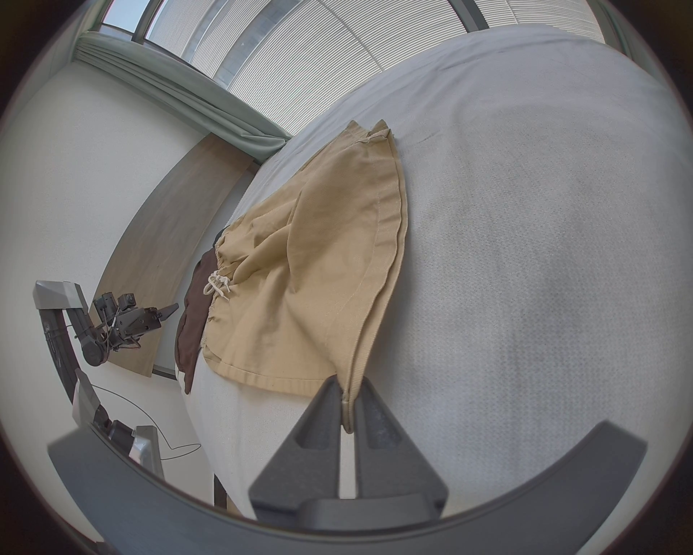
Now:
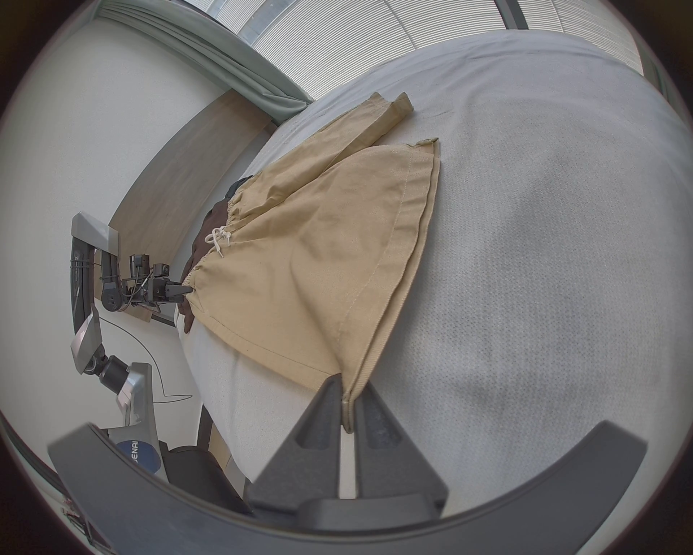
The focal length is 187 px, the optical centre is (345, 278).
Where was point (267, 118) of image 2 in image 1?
[249, 159]
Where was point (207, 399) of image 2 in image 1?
[217, 469]
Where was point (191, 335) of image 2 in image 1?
[193, 396]
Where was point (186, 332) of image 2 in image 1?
[187, 392]
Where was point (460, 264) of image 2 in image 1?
[481, 354]
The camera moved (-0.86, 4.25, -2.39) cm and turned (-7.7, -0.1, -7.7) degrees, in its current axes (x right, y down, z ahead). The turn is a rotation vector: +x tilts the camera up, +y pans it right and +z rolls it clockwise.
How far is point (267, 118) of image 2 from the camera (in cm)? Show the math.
Match in image 1: (249, 159)
Lens distortion: too large to triangulate
Depth by eye ~ 102.9 cm
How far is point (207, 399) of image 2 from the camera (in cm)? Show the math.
Match in image 1: (217, 469)
Lens distortion: too large to triangulate
Depth by eye ~ 22.8 cm
